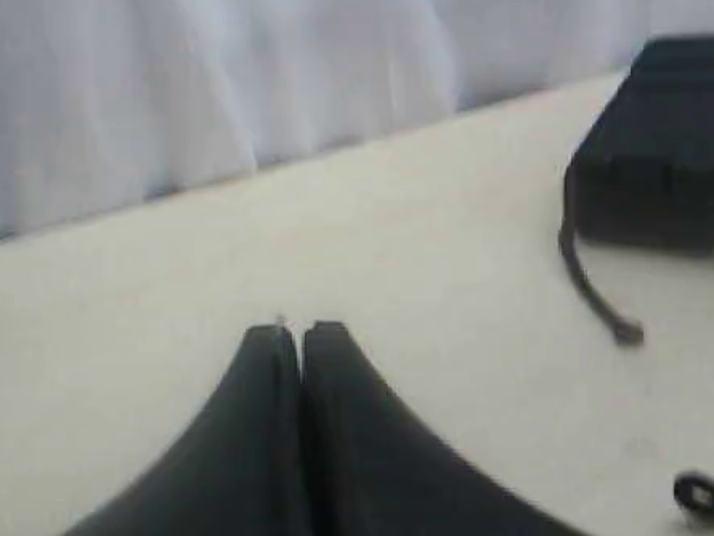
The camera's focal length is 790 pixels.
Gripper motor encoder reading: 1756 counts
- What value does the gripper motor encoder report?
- 1756 counts
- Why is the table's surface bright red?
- It is not red; it is cream-coloured.
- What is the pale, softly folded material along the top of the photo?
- It appears to be a light-coloured fabric, such as a curtain.
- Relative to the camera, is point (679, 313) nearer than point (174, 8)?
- Yes.
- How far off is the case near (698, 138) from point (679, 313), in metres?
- 0.101 meters.
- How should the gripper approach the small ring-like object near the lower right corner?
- It should approach slowly from above and close gently around the object's outer edges.
